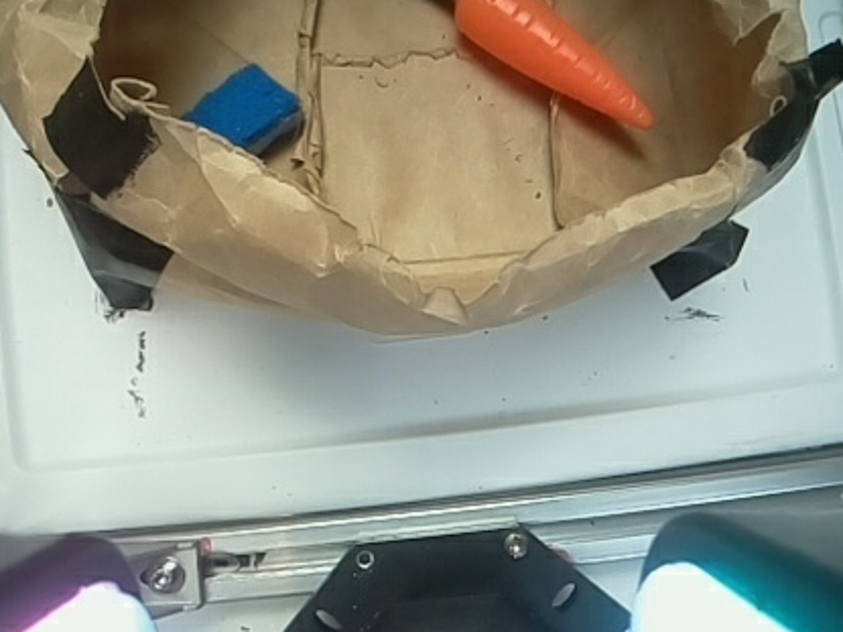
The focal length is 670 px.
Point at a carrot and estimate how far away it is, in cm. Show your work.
Position in the image: (549, 41)
Endpoints: (504, 65), (548, 6)
Apparent size = √((548 - 504)² + (65 - 6)²) = 74 px
Real size ≈ 2.8 cm
Depth = focal length × real size / apparent size = 670 × 2.8 / 74 = 25.4 cm
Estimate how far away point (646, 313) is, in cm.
28.0
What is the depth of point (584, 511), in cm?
27.6
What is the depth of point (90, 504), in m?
0.280
